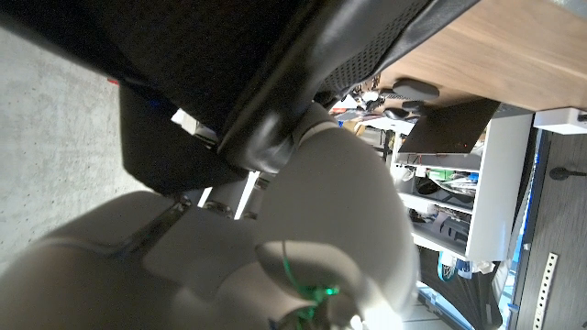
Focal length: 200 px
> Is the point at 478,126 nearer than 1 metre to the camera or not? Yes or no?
Yes.
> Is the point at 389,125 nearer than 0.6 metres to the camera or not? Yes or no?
No.
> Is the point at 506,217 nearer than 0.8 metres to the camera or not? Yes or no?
No.
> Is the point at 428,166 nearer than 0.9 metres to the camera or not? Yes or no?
No.
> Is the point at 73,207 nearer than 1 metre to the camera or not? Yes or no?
Yes.
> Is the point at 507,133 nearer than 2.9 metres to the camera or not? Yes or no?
Yes.
